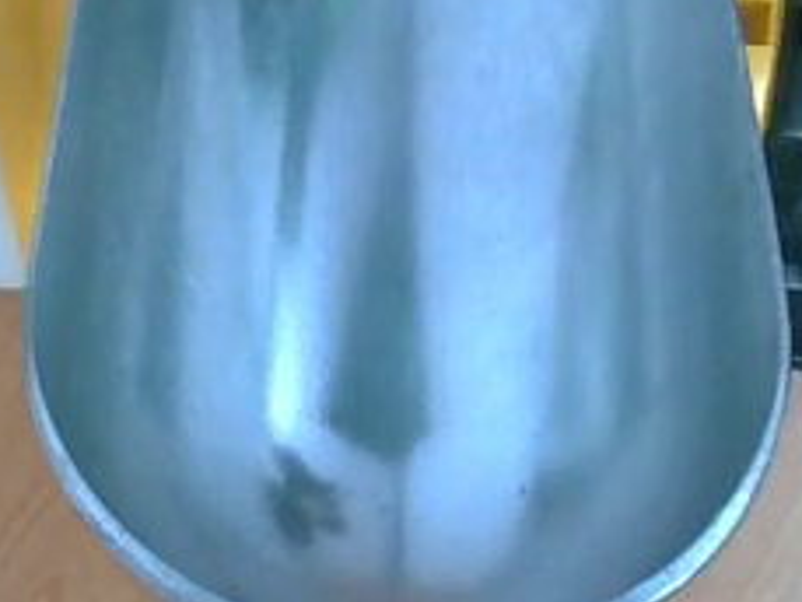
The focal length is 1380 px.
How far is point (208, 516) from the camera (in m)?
0.11
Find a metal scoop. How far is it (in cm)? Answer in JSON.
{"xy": [408, 295], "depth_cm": 11.7}
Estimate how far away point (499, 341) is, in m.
0.12
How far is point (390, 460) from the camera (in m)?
0.11
